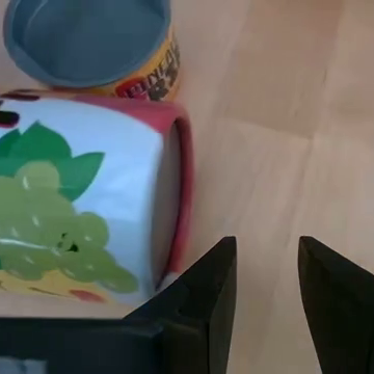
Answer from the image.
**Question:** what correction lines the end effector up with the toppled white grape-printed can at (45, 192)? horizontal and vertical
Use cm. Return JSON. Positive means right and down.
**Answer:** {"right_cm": -5.4, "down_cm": -2.8}

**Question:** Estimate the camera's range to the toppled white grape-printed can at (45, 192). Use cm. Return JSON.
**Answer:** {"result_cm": 7.8}

